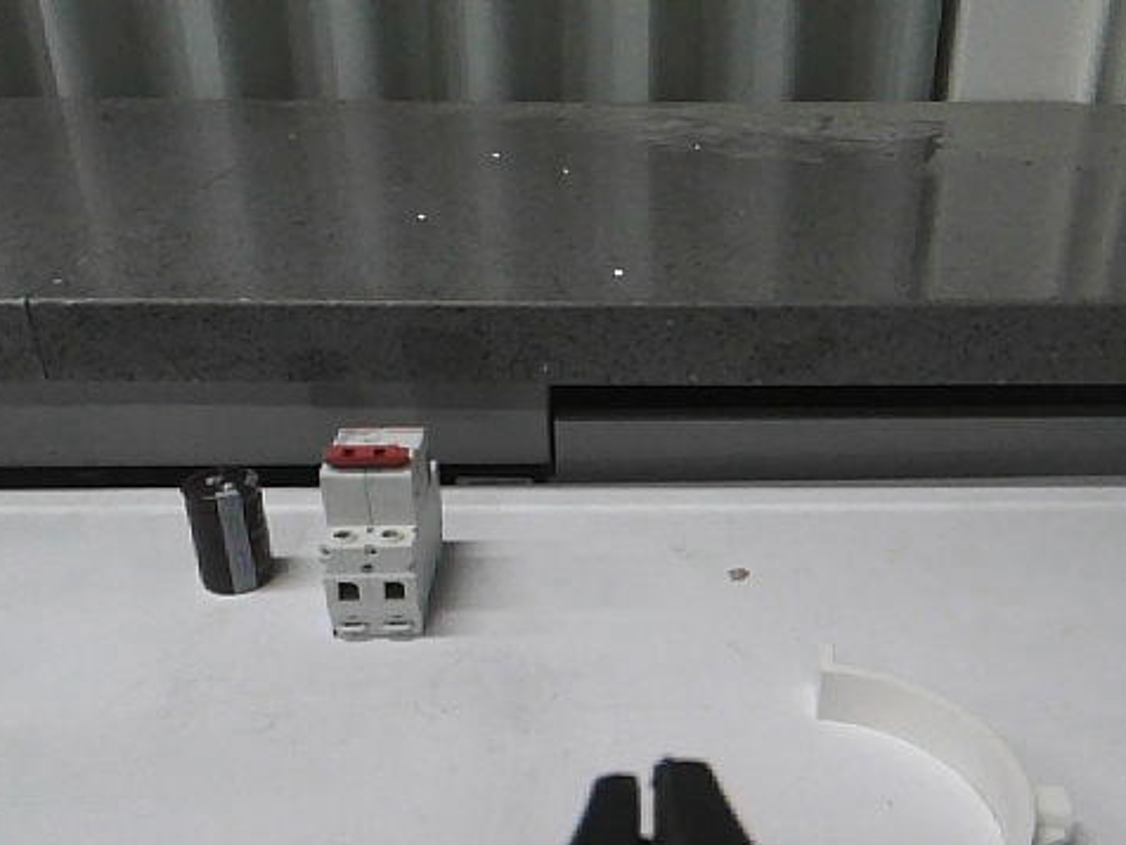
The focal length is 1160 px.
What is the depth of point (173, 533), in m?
0.54
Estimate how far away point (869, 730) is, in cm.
41.2
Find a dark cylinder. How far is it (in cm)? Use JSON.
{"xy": [225, 502], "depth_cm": 47.6}
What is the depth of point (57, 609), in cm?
48.2
